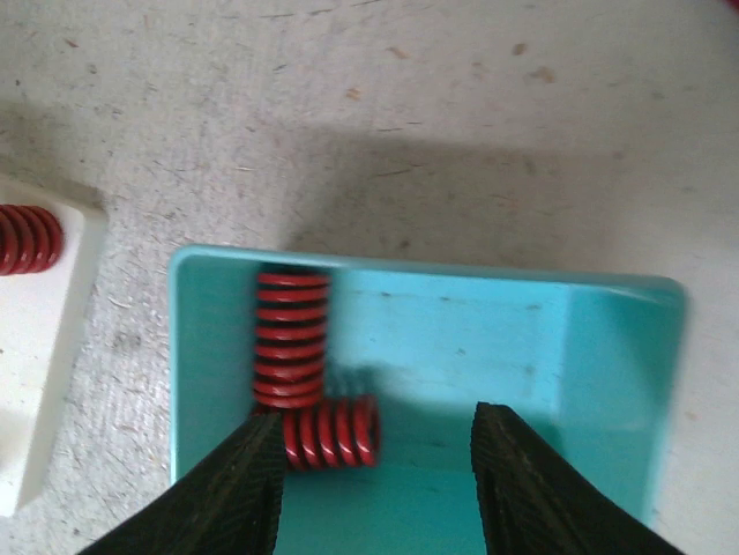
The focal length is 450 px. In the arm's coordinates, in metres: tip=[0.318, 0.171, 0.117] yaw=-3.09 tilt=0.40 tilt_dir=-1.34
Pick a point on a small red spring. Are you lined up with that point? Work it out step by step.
Small red spring: pixel (31, 236)
Spot straight below the gripper: (391, 333)
Offset right in the image ≈ -0.144 m
Offset up in the image ≈ 0.043 m
Image right, in the arm's axes = (cos(yaw), sin(yaw)) = (cos(-3.09), sin(-3.09)) = (-0.999, -0.052)
Image up, in the arm's axes = (-sin(yaw), cos(yaw)) = (0.052, -0.999)
Move = offset right × image right + offset up × image up = -0.144 × (-0.999, -0.052) + 0.043 × (0.052, -0.999) = (0.146, -0.035) m
Target = tip + move = (0.318, 0.171) + (0.146, -0.035) = (0.464, 0.136) m
Distance to move = √(0.146² + (-0.035)²) = 0.150 m
Lined up (within 0.02 m)? 0.150 ≥ 0.02, so no
